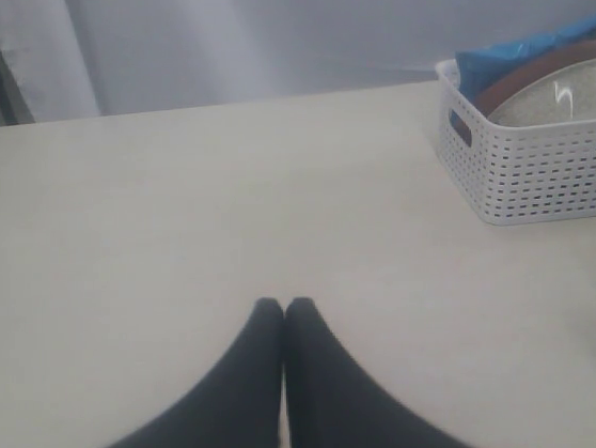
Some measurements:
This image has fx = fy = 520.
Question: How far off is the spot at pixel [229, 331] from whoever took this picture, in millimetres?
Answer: Approximately 361 mm

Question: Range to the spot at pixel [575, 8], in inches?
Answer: Approximately 35.7 in

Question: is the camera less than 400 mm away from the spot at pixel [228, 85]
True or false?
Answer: False

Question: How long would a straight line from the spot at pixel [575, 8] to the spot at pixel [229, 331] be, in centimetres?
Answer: Approximately 87.6 cm

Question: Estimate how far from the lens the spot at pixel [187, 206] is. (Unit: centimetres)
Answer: Approximately 48.8 cm

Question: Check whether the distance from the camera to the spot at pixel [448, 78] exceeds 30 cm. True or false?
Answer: True

